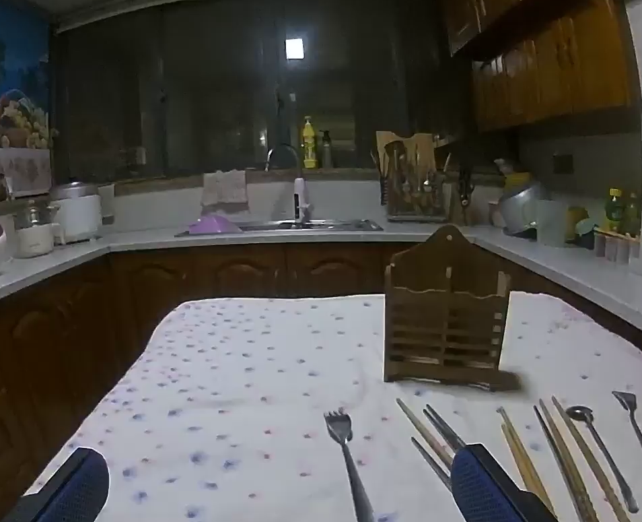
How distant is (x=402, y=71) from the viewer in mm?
2068

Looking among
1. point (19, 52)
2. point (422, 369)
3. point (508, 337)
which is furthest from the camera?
point (19, 52)

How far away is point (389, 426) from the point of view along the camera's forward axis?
0.383 metres

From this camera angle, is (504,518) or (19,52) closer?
(504,518)

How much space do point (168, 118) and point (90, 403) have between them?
5.097 feet

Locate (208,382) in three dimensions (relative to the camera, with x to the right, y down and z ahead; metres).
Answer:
(-0.132, 0.143, 0.464)

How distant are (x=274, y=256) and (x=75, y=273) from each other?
71.7 cm

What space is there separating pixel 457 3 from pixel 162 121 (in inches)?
66.21

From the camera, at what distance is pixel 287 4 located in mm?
2014

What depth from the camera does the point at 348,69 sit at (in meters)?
2.074

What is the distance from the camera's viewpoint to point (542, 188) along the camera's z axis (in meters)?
1.480

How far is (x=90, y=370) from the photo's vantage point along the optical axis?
1.289 m

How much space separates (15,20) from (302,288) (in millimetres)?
2148

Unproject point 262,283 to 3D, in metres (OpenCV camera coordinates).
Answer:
(-0.214, 0.081, 1.524)

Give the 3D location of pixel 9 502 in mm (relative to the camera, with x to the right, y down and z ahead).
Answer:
(-826, 610, 729)

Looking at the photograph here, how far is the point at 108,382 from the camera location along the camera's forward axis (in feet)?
4.647

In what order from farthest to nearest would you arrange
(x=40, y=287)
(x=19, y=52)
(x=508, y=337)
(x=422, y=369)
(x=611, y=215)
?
(x=19, y=52) → (x=611, y=215) → (x=40, y=287) → (x=508, y=337) → (x=422, y=369)

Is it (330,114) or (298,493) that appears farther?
(330,114)

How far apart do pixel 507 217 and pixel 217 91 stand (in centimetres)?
157.3

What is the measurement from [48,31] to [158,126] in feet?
3.414

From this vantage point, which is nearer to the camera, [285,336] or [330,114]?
[285,336]

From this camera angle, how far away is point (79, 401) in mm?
1186

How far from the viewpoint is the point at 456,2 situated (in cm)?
172.8
